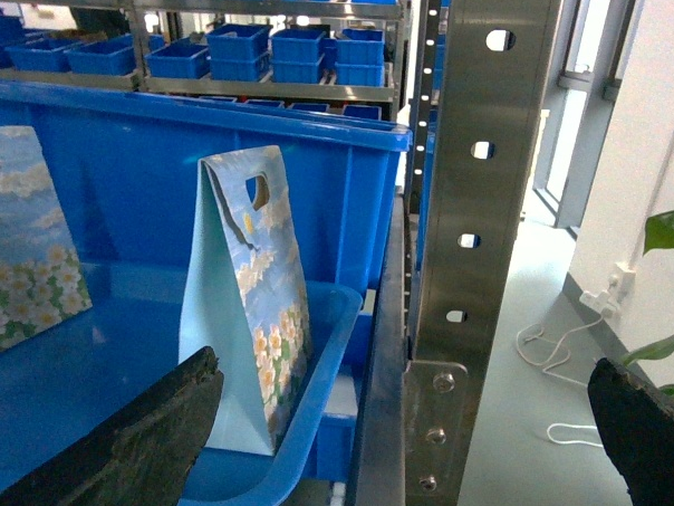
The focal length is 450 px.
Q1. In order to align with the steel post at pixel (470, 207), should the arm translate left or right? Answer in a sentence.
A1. Relative to my fingers, the steel post at pixel (470, 207) is on my right.

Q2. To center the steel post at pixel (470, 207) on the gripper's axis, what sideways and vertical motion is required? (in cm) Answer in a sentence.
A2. The sideways and vertical offset from the gripper's axis to the steel post at pixel (470, 207) is 4 cm right and 2 cm down.

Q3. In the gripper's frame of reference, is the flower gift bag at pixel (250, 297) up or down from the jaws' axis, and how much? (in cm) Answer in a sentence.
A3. The up/down offset of the flower gift bag at pixel (250, 297) from the tool axis, in the gripper frame, is 6 cm down.

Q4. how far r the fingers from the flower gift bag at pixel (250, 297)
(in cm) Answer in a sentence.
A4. The Euclidean distance from the gripper fingertips to the flower gift bag at pixel (250, 297) is 15 cm.

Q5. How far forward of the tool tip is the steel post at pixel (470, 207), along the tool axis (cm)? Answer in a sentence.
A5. In the gripper's forward direction, the gap from the tips to the steel post at pixel (470, 207) measures 14 cm.

